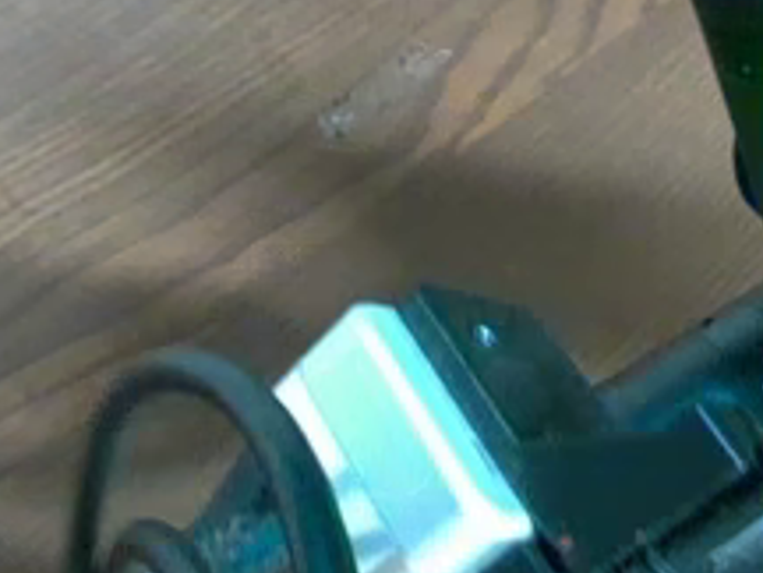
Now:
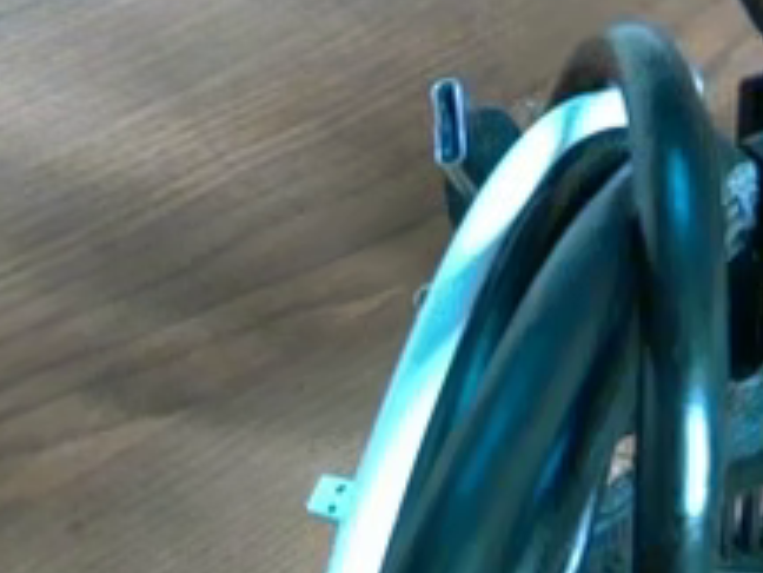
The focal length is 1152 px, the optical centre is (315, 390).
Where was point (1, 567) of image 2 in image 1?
out of view
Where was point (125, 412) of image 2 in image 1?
out of view
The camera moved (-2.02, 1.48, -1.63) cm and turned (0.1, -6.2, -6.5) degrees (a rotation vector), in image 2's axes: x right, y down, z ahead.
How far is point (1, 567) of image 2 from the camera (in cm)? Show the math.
Same point in image 1: out of view, so can't triangulate
Estimated depth ~ 39.6 cm
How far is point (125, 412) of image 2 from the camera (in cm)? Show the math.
Same point in image 1: out of view, so can't triangulate
Estimated depth ~ 42.6 cm
